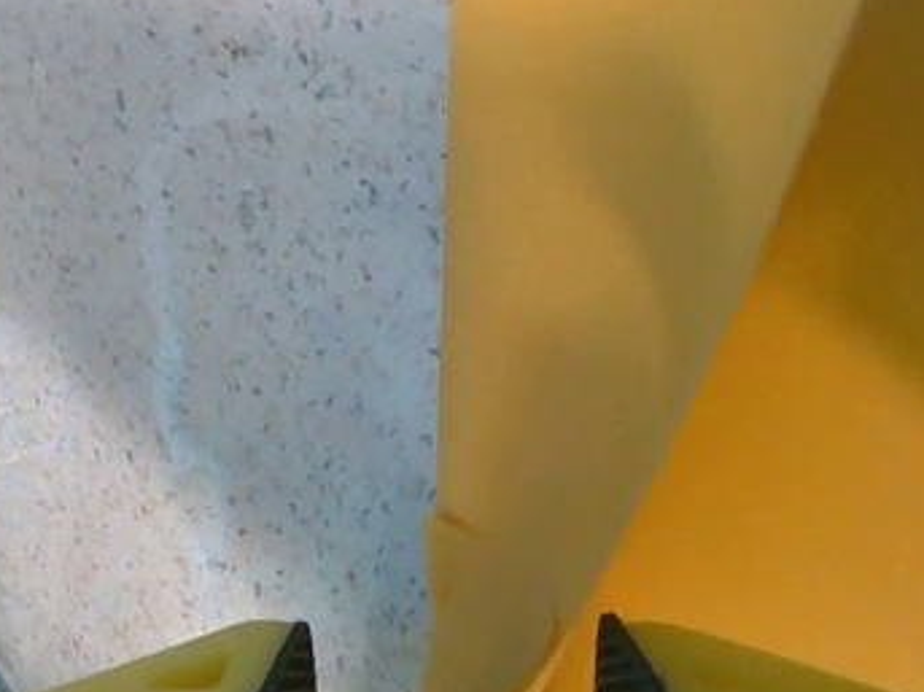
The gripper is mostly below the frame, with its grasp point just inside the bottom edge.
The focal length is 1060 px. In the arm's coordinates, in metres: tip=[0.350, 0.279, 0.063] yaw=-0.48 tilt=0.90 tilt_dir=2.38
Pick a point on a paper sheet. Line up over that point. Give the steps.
Paper sheet: at (895, 496)
Spot straight below the gripper: (792, 502)
Offset right in the picture: about 0.012 m
Offset up in the picture: about 0.005 m
Picture right, in the arm's axes = (cos(yaw), sin(yaw)) = (cos(-0.48), sin(-0.48)) = (0.887, -0.462)
Picture up, in the arm's axes = (-sin(yaw), cos(yaw)) = (0.462, 0.887)
Move = offset right * picture right + offset up * picture up = 0.012 * (0.887, -0.462) + 0.005 * (0.462, 0.887) = (0.013, -0.001) m
New position = tip + move = (0.350, 0.279) + (0.013, -0.001) = (0.363, 0.278) m
Distance to move = sqrt(0.013^2 + (-0.001)^2) = 0.013 m
Lined up before the move (within 0.02 m)? 0.013 < 0.02, so yes
